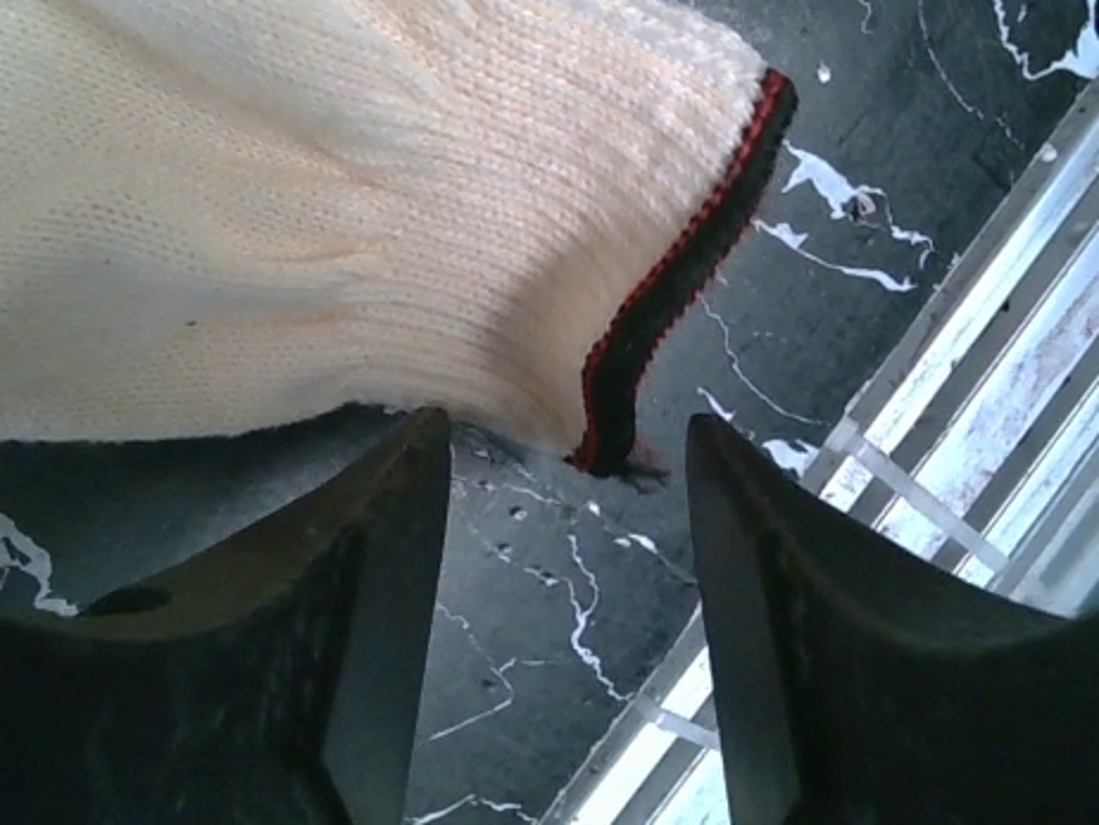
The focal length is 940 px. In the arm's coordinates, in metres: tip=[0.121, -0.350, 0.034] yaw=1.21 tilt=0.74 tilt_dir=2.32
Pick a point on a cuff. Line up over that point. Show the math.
Cuff: pixel (650, 310)
Spot straight below the gripper: (567, 431)
Error right in the image ~ 0.009 m
Error up in the image ~ 0.022 m
Image right, in the arm's axes = (cos(yaw), sin(yaw)) = (cos(1.21), sin(1.21)) = (0.353, 0.936)
Image up, in the arm's axes = (-sin(yaw), cos(yaw)) = (-0.936, 0.353)
Move = error right * image right + error up * image up = 0.009 * (0.353, 0.936) + 0.022 * (-0.936, 0.353) = (-0.017, 0.016) m
Target = tip + move = (0.121, -0.350) + (-0.017, 0.016) = (0.104, -0.334) m
Length of the move = sqrt((-0.017)**2 + 0.016**2) = 0.023 m
Lined up before moving (within 0.02 m)? 0.023 >= 0.02, so no
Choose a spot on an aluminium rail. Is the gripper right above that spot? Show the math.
Aluminium rail: pixel (1090, 334)
Spot straight below the gripper: (567, 431)
Error right in the image ~ 0.140 m
Error up in the image ~ -0.001 m
Image right, in the arm's axes = (cos(yaw), sin(yaw)) = (cos(1.21), sin(1.21)) = (0.353, 0.936)
Image up, in the arm's axes = (-sin(yaw), cos(yaw)) = (-0.936, 0.353)
Move = error right * image right + error up * image up = 0.140 * (0.353, 0.936) + (-0.001) * (-0.936, 0.353) = (0.050, 0.131) m
Target = tip + move = (0.121, -0.350) + (0.050, 0.131) = (0.171, -0.219) m
Length of the move = sqrt(0.050**2 + 0.131**2) = 0.140 m
Lined up (within 0.02 m)? 0.140 >= 0.02, so no
